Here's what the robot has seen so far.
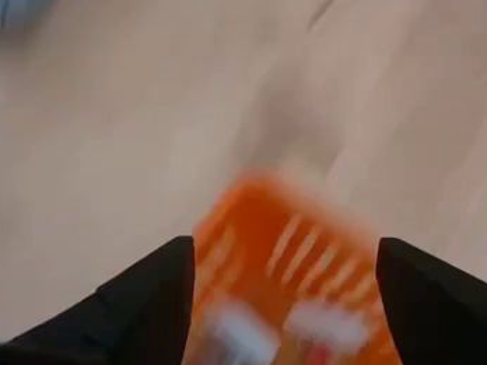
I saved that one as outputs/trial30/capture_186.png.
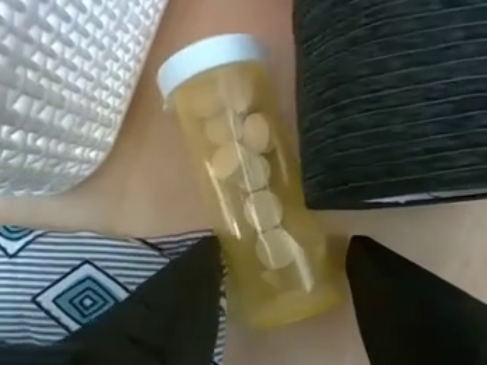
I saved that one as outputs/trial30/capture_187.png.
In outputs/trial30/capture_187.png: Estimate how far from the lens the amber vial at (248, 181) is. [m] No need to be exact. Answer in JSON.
{"estimate_m": 0.11}
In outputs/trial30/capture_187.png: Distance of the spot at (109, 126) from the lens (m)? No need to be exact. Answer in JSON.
{"estimate_m": 0.13}
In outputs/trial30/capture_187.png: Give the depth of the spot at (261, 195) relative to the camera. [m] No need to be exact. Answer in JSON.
{"estimate_m": 0.11}
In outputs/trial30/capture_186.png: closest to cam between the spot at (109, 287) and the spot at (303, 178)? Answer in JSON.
{"estimate": "spot at (109, 287)"}
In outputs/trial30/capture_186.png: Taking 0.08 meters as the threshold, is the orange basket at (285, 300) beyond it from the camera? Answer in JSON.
{"estimate": true}
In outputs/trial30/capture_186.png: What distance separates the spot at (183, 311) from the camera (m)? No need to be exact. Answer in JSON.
{"estimate_m": 0.09}
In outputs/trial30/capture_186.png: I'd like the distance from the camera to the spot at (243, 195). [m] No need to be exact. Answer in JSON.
{"estimate_m": 0.20}
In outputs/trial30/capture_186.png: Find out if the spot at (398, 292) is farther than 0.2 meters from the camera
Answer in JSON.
{"estimate": false}
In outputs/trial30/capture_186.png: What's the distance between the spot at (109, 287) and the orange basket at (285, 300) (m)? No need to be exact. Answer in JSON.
{"estimate_m": 0.12}
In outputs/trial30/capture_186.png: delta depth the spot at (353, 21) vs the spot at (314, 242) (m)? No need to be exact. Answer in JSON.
{"estimate_m": 0.04}
